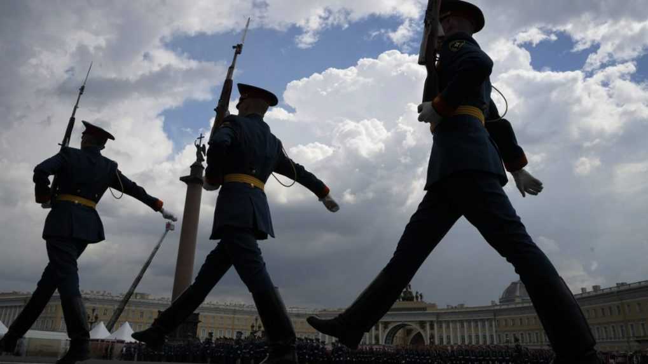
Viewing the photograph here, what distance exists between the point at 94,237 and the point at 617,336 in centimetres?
6942

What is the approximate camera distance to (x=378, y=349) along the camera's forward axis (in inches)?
1131

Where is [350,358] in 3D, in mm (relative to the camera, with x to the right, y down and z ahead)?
(1368, 9057, 24359)

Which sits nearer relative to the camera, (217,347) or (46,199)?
(46,199)

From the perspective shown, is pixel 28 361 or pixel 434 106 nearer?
pixel 434 106

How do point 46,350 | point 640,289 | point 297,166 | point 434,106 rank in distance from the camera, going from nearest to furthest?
point 434,106 → point 297,166 → point 46,350 → point 640,289

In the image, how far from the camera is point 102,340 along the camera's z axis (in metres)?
27.3

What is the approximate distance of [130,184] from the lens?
19.5ft

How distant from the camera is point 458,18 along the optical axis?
12.2 feet

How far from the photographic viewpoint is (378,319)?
3357mm

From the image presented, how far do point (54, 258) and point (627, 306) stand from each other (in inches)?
2714

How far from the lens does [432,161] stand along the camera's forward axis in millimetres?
3381

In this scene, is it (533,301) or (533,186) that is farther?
(533,186)

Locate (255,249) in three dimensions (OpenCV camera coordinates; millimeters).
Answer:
(-581, 575, 4020)

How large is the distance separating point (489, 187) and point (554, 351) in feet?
3.33

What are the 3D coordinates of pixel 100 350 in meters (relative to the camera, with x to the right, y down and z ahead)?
(-13.31, 10.09, 28.36)

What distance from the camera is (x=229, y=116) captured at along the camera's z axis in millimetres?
4477

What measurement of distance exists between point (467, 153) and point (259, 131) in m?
2.13

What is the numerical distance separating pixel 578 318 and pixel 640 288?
219 feet

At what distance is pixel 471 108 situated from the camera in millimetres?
3410

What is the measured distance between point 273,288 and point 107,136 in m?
3.28

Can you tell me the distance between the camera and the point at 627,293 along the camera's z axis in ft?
194

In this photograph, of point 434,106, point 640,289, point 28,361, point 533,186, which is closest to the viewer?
point 434,106
